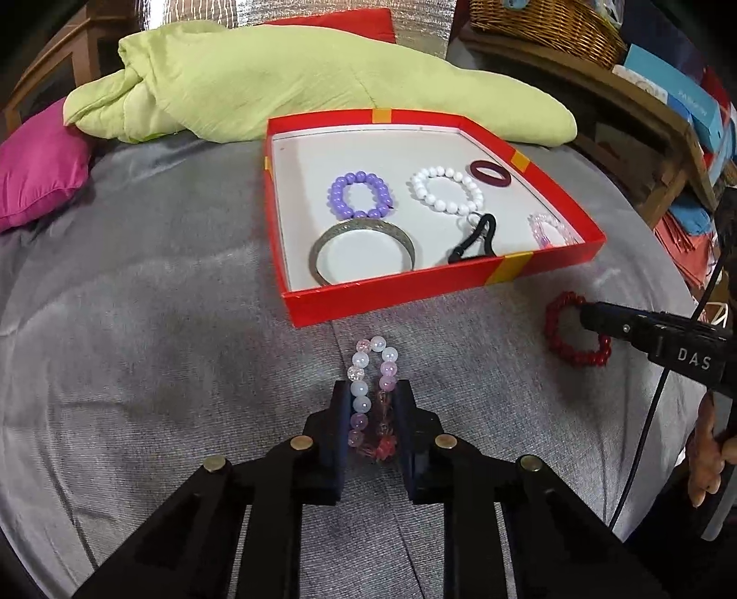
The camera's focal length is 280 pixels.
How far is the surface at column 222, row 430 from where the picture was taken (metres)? 0.114 m.
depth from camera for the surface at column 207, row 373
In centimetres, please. 12.9 cm.
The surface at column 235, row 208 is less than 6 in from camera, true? No.
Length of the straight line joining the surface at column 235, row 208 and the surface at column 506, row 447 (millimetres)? 253 mm.
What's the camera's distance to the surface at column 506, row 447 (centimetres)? 11.8 cm.
